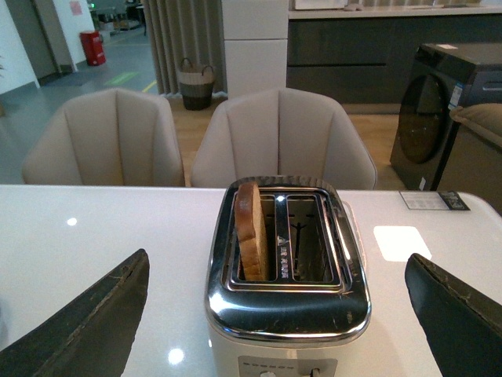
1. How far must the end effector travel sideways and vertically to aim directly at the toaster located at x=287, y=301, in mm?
23mm to the right / 148mm down
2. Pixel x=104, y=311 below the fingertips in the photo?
yes
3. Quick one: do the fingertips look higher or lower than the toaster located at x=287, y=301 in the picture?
higher
